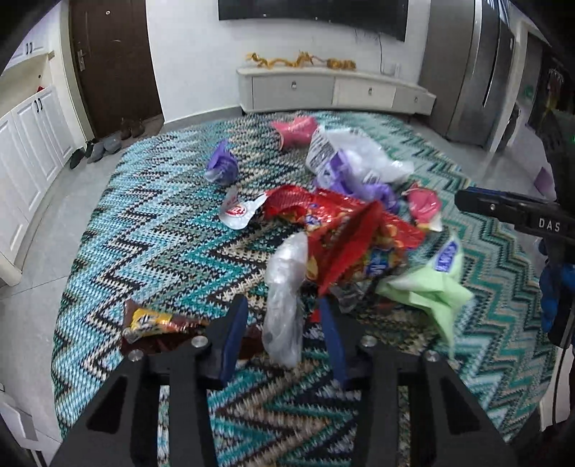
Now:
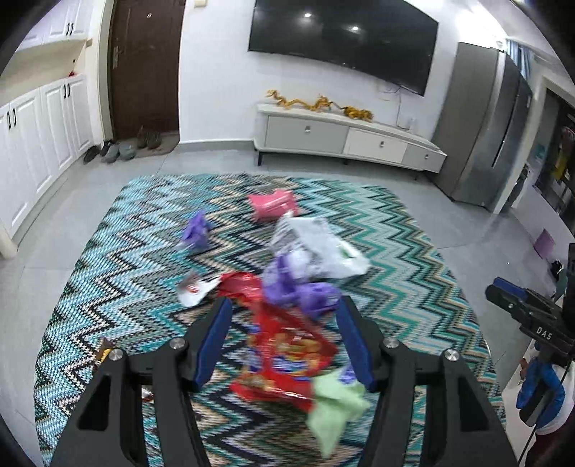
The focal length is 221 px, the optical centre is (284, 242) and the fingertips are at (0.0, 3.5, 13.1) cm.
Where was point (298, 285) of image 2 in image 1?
[358, 184]
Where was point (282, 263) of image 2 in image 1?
[339, 160]
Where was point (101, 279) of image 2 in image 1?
[115, 241]
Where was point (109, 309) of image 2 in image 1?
[130, 269]
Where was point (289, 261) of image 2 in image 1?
[345, 158]
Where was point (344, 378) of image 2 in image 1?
[443, 262]
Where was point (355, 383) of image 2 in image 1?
[454, 269]
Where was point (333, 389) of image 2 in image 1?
[434, 279]
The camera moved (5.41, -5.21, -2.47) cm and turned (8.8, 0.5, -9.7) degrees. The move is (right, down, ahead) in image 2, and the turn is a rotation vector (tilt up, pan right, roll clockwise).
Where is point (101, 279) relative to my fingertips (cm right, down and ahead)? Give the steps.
Same point in image 1: (115, 241)
Lens distortion: too large to triangulate
Depth ≈ 21.1 cm
Right of the camera ≈ -23.8 cm
Down from the camera ≈ 4.8 cm
Offset = (right, down, depth) − fingertips = (-23.8, 4.8, 21.1) − (0.0, 3.5, 13.1) = (-23.8, 1.3, 8.0) cm
If I closed now, would that point be between the fingertips? no
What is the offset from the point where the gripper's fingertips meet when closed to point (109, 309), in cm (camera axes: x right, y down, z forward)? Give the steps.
Same point in image 1: (130, 269)
Lens distortion: too large to triangulate
Depth ≈ 18.9 cm
Right of the camera ≈ -20.4 cm
Down from the camera ≈ 7.7 cm
Offset = (right, down, depth) − fingertips = (-20.4, 7.7, 18.9) − (0.0, 3.5, 13.1) = (-20.4, 4.2, 5.8) cm
If I closed now, would that point be between the fingertips? no
